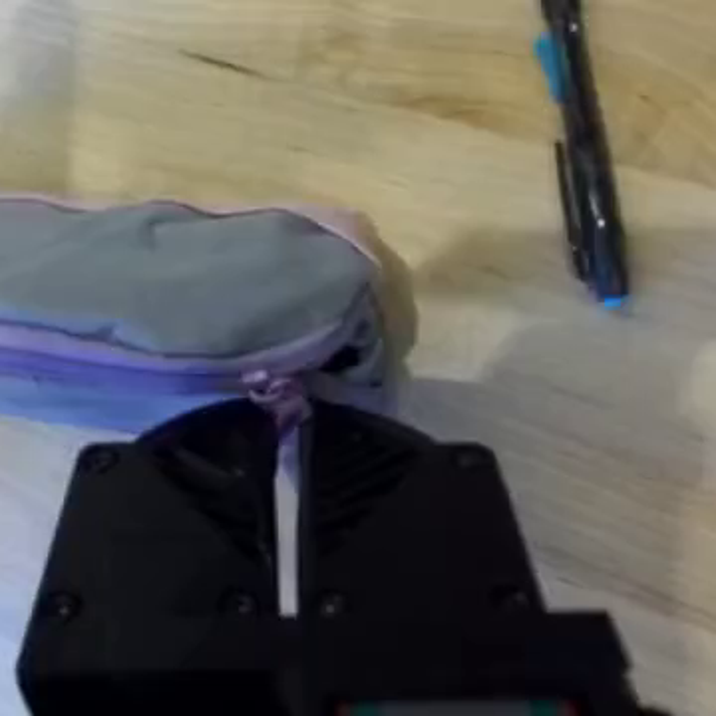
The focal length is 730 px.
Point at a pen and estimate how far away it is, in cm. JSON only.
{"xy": [581, 148], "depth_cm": 23.7}
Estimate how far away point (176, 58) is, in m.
0.28
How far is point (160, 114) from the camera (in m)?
0.28
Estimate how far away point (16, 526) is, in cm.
30.6
